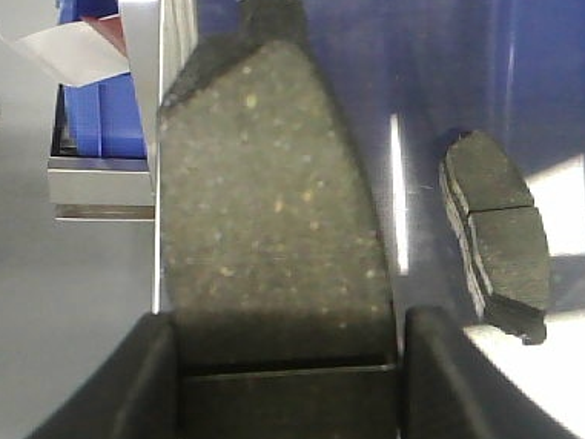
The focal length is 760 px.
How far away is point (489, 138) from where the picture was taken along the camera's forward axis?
15.03 inches

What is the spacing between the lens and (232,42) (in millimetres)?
119

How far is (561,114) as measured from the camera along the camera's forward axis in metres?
0.407

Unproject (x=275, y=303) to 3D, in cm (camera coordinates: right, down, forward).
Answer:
(-0.3, 1.2, 11.3)

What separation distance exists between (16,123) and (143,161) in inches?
25.24

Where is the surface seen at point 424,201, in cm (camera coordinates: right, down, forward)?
(6.4, -0.8, 37.1)

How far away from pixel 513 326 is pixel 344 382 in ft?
0.776

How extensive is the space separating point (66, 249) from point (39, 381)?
24.5 cm

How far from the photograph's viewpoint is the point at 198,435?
0.113 meters

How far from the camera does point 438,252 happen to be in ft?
1.164

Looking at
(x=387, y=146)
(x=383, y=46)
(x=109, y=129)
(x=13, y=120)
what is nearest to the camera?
(x=387, y=146)

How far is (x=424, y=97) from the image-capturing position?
411mm

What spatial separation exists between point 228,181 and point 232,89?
14 millimetres

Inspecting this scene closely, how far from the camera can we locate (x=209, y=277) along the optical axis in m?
0.112

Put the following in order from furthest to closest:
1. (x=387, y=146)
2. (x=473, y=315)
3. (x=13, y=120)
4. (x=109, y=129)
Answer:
(x=13, y=120), (x=109, y=129), (x=387, y=146), (x=473, y=315)

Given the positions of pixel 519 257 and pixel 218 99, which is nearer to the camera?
pixel 218 99

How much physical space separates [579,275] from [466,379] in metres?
0.277

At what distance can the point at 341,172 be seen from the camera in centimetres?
11.2

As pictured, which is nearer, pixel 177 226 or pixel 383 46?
pixel 177 226

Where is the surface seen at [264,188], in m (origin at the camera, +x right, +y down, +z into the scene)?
(-0.004, -0.005, 0.112)

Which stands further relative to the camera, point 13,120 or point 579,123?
point 13,120

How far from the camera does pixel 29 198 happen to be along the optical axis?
4.633ft

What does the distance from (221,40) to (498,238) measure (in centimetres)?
25.1
